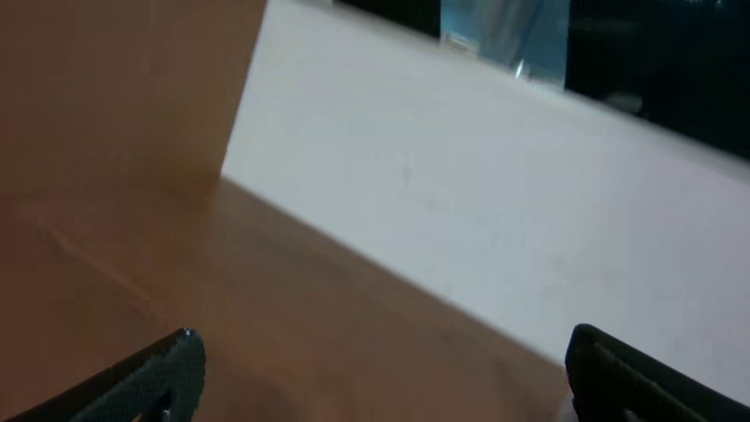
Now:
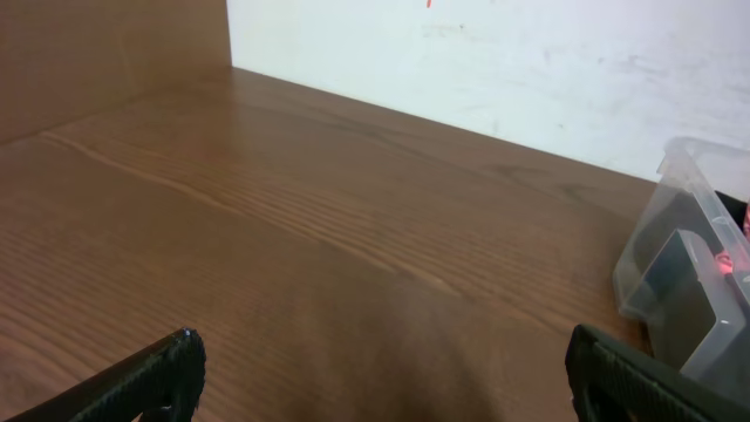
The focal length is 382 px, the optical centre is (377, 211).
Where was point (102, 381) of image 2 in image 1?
on the gripper
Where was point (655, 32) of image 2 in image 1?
[583, 236]
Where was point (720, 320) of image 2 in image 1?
out of view
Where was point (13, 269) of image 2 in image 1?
out of view
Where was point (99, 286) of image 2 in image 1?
[21, 375]
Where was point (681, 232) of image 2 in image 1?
out of view
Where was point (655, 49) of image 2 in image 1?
[582, 249]
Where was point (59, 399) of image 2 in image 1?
on the gripper
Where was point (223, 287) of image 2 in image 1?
hidden
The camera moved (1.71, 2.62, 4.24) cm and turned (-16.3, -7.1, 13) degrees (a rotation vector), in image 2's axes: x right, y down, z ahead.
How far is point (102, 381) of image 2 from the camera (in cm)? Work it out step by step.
Match in image 1: it moves with the camera, so can't triangulate
Estimated depth ~ 6.8 cm
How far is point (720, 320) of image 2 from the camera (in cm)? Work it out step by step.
Match in image 1: out of view, so can't triangulate
Estimated depth ~ 20.2 cm
